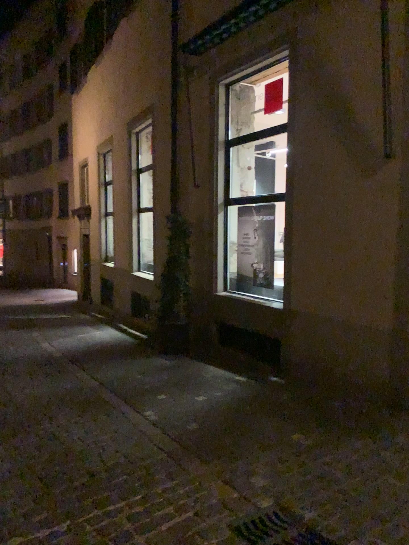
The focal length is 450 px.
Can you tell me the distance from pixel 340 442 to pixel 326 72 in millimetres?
3617

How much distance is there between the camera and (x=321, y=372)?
488 centimetres

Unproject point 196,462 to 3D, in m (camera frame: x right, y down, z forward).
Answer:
(-0.06, 1.48, 3.43)

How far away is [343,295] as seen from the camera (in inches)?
183

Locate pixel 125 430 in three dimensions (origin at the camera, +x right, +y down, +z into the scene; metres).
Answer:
(-0.70, 1.46, 4.04)

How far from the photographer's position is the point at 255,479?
10.3 ft

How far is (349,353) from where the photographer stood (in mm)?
4559

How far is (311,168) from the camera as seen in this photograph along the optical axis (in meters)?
4.91

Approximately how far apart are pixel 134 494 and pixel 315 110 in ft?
13.2

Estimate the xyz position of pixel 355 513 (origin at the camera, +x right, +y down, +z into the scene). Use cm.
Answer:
(90, 147, 269)

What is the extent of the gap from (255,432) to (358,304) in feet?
5.28

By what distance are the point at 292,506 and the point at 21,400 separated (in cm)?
304

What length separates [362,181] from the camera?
14.4 ft

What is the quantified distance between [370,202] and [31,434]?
12.2 feet

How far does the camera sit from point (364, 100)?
14.2ft

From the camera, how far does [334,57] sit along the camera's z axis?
183 inches

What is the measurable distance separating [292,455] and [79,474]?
157 centimetres

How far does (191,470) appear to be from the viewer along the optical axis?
331 cm
